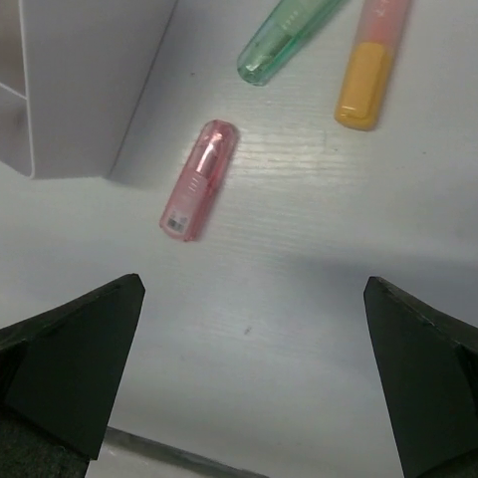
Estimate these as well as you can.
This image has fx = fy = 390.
Operator: Sideways move to line up with the orange marker @ 380,27, please. Give it in millimeters. No need to be exact.
Robot: 68 millimeters right
Operator: The pink marker @ 194,191 right of the gripper? Write 1 for yes and 0 for no.
Robot: 0
Operator: Does the end effector need a leftward or rightward shift to align with the thin green pen?
Robot: Right
Operator: Tell me whether the jaws would still fall short of the thin green pen once pushed 400 millimeters along their axis. Write 1 for yes and 0 for no.
Robot: 0
